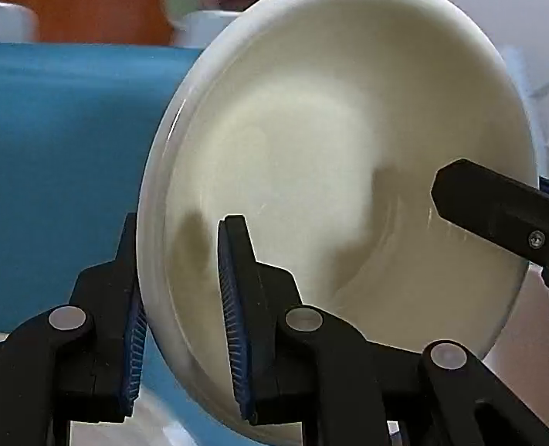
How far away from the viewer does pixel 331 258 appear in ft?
0.528

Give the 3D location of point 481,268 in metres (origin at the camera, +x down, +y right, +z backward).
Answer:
(0.017, 0.066, -0.140)

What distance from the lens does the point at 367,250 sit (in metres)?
0.165

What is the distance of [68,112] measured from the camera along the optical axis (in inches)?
9.42

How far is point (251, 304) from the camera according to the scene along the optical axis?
93 millimetres

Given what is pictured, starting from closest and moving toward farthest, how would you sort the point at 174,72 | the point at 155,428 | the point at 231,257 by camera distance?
the point at 231,257 → the point at 155,428 → the point at 174,72

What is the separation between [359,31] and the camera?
4.95 inches

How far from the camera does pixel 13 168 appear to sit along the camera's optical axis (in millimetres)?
221

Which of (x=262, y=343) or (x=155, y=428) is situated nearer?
(x=262, y=343)

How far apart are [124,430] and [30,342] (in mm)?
162

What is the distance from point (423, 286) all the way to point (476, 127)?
0.055 metres

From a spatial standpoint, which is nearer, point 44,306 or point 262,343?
point 262,343

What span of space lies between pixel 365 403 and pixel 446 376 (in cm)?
1.6

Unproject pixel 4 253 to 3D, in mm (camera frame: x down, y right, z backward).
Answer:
(20, -135, -212)

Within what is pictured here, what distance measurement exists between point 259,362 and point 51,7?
1154 millimetres

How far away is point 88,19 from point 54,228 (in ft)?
3.166

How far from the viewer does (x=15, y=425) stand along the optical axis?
0.178 ft

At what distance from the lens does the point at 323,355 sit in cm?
7.7

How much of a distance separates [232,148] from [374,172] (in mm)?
50

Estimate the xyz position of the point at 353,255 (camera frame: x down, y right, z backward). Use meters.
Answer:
(0.012, 0.028, -0.164)

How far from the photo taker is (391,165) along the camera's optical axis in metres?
0.158

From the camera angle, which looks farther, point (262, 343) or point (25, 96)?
point (25, 96)

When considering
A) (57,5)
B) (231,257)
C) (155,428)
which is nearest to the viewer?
(231,257)
